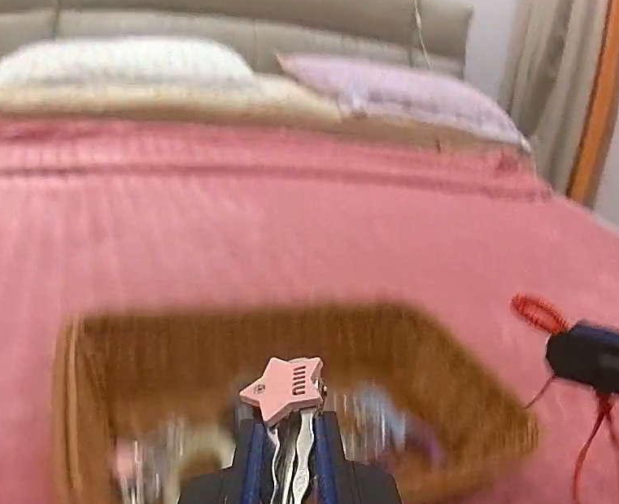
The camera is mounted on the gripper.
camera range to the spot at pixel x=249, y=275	548 millimetres.
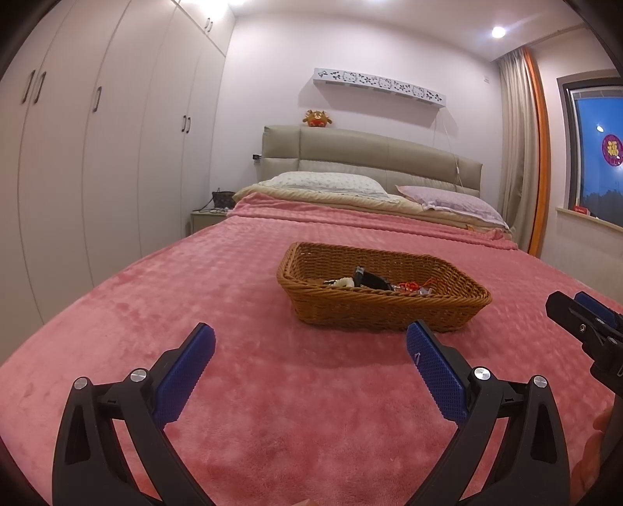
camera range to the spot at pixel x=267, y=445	127 millimetres.
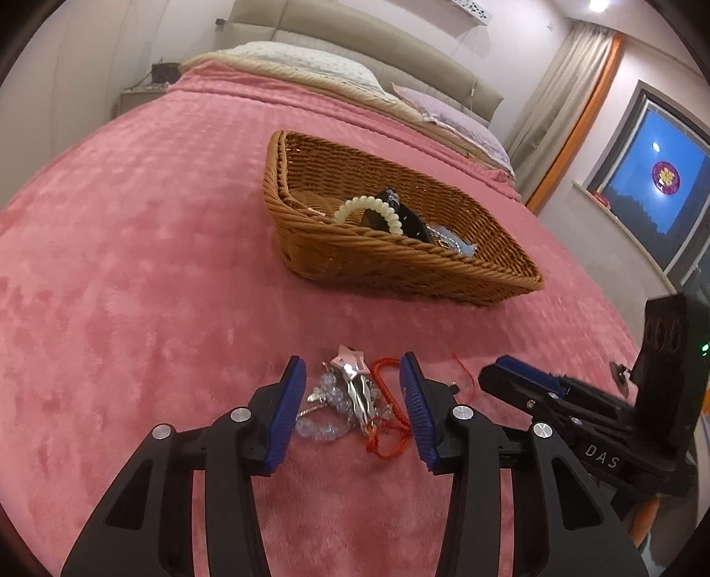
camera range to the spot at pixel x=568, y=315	394 millimetres.
